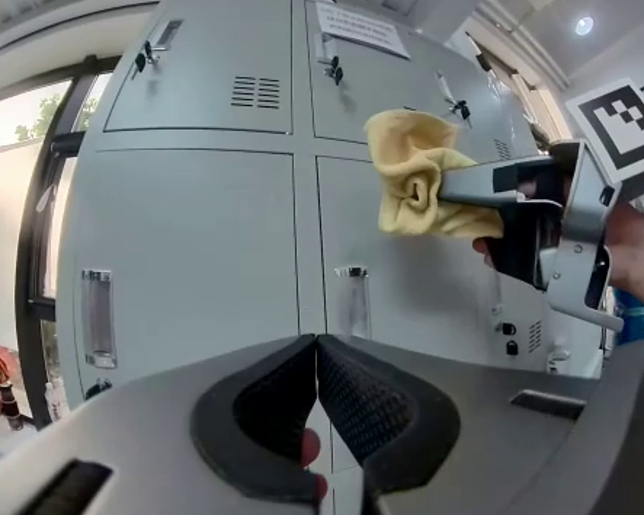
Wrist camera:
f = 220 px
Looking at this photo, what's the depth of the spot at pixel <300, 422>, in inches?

About 3.6 in

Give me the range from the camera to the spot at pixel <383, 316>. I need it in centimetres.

About 27.0 cm

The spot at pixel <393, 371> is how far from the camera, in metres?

About 0.077 m

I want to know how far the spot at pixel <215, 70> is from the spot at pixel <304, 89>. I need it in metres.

About 0.138 m

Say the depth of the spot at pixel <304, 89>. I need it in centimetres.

About 27.1 cm

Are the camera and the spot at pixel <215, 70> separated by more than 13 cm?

Yes

